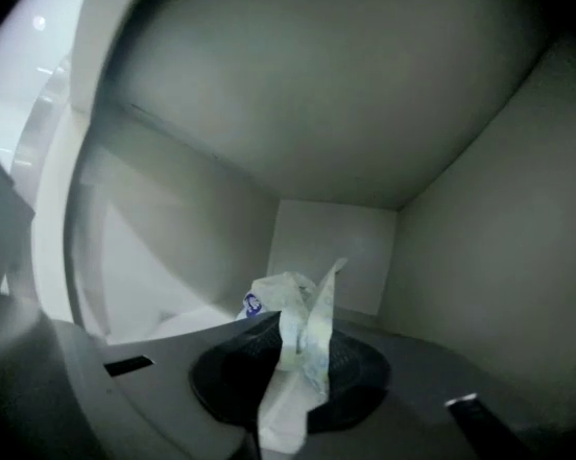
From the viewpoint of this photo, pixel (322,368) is 3.0 in away.
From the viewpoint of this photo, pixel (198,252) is 8.3 in away.
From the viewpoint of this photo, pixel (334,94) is 3.0 in away.
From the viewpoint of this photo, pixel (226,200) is 9.7 in away.
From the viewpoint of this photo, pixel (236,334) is 2.6 in away.
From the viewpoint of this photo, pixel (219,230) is 9.5 in away.
